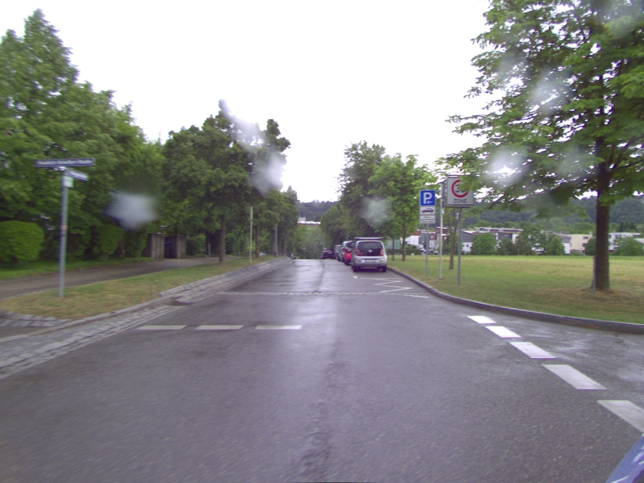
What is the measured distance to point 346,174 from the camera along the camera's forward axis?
36.2m

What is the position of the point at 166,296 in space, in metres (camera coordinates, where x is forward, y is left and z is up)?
(9.31, 3.56, -1.22)

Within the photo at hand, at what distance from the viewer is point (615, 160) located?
9940 millimetres

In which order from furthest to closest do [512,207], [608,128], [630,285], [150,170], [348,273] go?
[150,170]
[348,273]
[630,285]
[512,207]
[608,128]

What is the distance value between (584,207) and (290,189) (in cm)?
2687

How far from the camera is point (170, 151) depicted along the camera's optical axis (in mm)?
16704

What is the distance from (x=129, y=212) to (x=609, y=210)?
17.5 m

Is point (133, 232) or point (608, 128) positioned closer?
point (608, 128)

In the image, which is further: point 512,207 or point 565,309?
point 512,207

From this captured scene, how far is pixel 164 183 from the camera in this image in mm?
15024

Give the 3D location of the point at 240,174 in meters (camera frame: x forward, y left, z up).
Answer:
(14.89, 3.01, 2.40)

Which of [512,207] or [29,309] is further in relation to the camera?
[512,207]

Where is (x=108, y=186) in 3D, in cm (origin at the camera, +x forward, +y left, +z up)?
(1697, 892, 221)

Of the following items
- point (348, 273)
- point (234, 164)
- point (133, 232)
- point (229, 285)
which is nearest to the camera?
point (229, 285)

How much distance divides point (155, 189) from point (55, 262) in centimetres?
491

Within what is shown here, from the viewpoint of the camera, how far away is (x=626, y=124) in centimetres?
683

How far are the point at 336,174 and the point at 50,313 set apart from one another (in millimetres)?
31087

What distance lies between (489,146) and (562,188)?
75.8 inches

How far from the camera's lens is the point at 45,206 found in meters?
14.3

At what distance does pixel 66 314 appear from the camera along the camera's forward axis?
707 cm

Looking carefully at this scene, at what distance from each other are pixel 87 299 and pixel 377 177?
70.5 ft

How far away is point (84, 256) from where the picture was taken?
18.8m

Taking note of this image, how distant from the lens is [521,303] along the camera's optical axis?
8.23 meters
